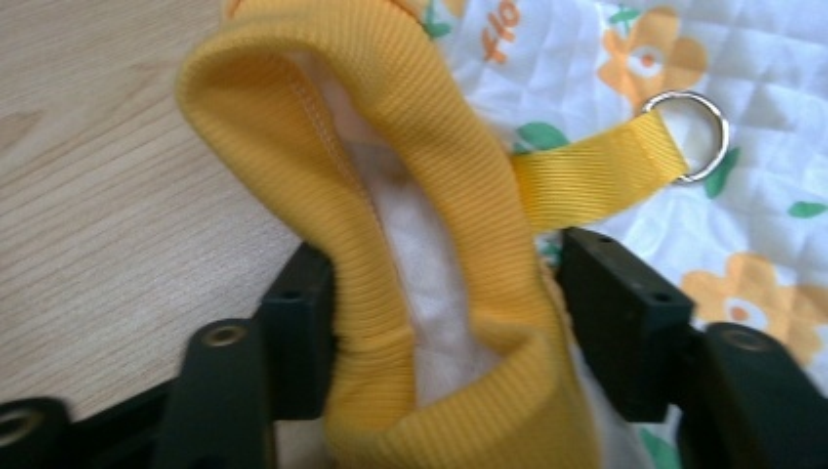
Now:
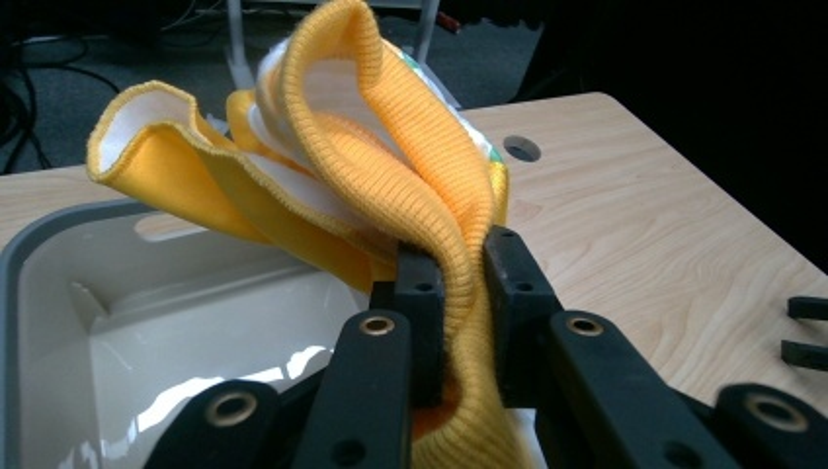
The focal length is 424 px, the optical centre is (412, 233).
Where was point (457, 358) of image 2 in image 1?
moved
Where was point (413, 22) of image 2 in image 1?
out of view
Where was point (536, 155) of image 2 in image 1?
out of view
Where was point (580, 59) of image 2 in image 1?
out of view
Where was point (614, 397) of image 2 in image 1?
on the gripper
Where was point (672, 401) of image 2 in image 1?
on the gripper
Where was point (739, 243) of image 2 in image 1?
out of view
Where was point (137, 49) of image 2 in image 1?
out of view
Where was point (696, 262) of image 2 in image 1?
out of view
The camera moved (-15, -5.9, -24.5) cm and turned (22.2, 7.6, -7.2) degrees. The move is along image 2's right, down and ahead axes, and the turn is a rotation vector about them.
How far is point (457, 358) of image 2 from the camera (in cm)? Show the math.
Match in image 1: it moved, so can't triangulate
Depth: about 8.5 cm
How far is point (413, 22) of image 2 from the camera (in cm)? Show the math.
Match in image 1: out of view, so can't triangulate
Depth: about 210.4 cm
